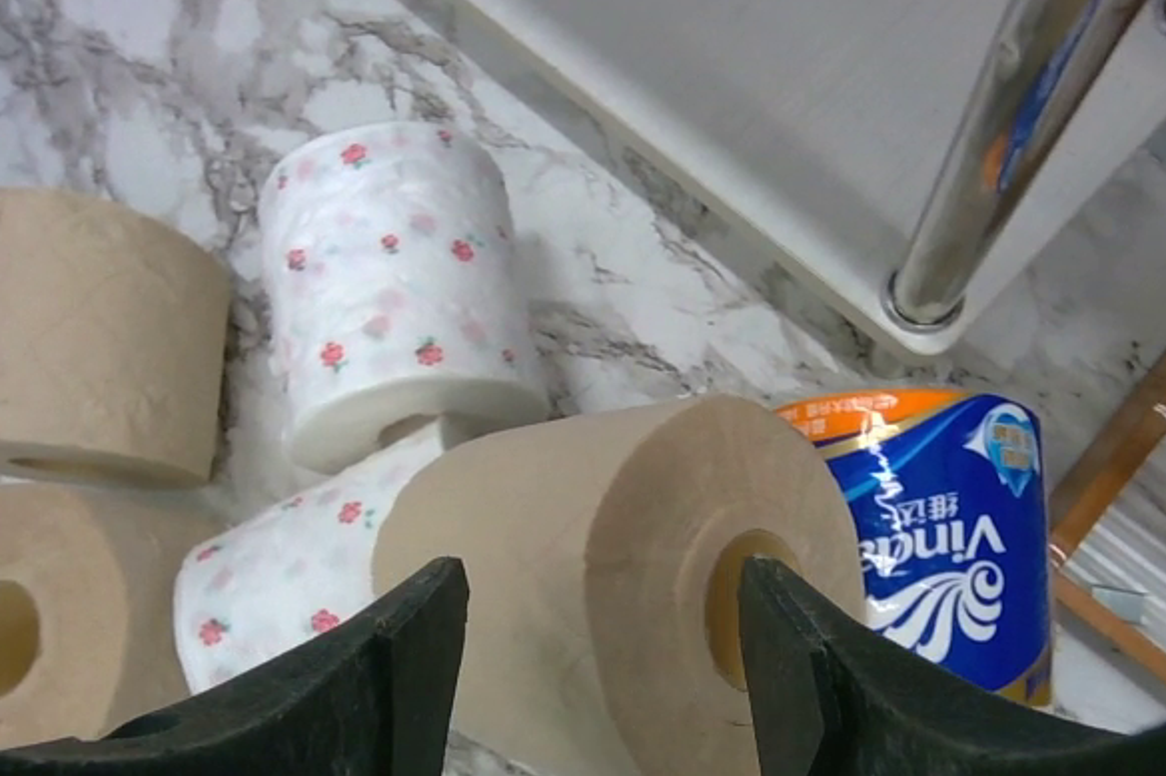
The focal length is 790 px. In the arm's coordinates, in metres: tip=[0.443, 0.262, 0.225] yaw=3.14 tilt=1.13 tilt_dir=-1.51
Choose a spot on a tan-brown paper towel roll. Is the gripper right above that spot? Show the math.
Tan-brown paper towel roll: at (603, 531)
Where the gripper would land: (617, 585)
Gap right in the picture ≈ -0.003 m
Gap up in the picture ≈ 0.011 m
Picture right, in the arm's axes = (cos(yaw), sin(yaw)) = (cos(3.14), sin(3.14)) = (-1.000, 0.002)
Picture up, in the arm's axes = (-sin(yaw), cos(yaw)) = (-0.002, -1.000)
Move = gap right · picture right + gap up · picture up = -0.003 · (-1.000, 0.002) + 0.011 · (-0.002, -1.000) = (0.003, -0.011) m
New position = tip + move = (0.443, 0.262) + (0.003, -0.011) = (0.446, 0.251) m
Length of the move = √(0.003² + (-0.011)²) = 0.011 m
Lined up (within 0.02 m)? 0.011 < 0.02, so yes
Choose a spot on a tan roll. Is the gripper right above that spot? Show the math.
Tan roll: at (84, 561)
Where the gripper would land: (617, 585)
Gap right in the picture ≈ -0.203 m
Gap up in the picture ≈ 0.022 m
Picture right, in the arm's axes = (cos(yaw), sin(yaw)) = (cos(3.14), sin(3.14)) = (-1.000, 0.002)
Picture up, in the arm's axes = (-sin(yaw), cos(yaw)) = (-0.002, -1.000)
Move = gap right · picture right + gap up · picture up = -0.203 · (-1.000, 0.002) + 0.022 · (-0.002, -1.000) = (0.203, -0.022) m
New position = tip + move = (0.443, 0.262) + (0.203, -0.022) = (0.646, 0.240) m
Length of the move = √(0.203² + (-0.022)²) = 0.204 m
Lined up (within 0.02 m)? 0.204 ≥ 0.02, so no
